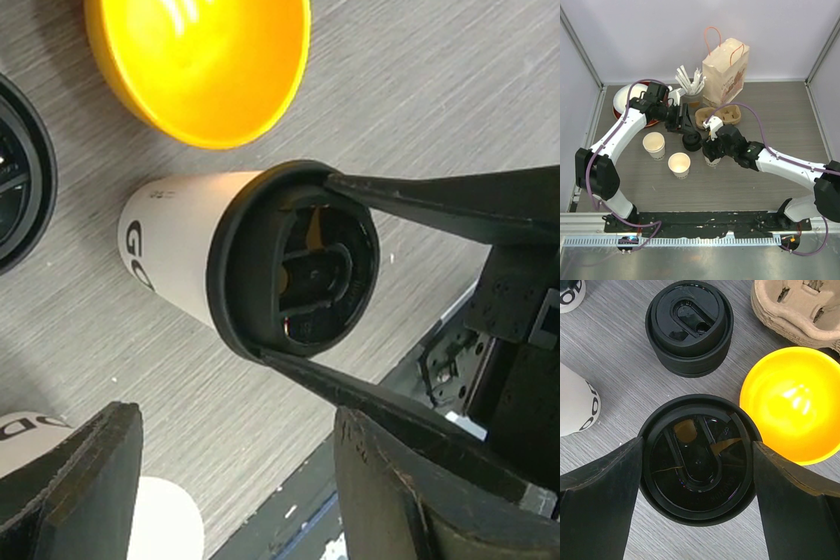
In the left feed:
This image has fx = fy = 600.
[request] How far away is the lidded cup near (175, 249) from the hand's fingertips?
[reply] 127 millimeters.
